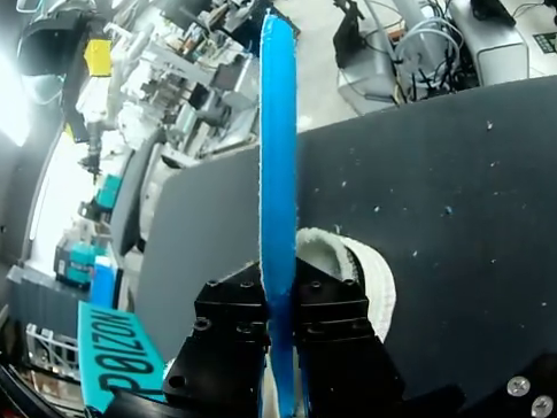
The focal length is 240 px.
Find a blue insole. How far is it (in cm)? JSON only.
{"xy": [277, 191], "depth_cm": 7.7}
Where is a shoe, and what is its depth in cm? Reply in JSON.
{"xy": [365, 271], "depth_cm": 11.7}
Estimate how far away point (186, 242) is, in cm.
37.1
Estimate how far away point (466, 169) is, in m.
0.124
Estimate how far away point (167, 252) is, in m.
0.425
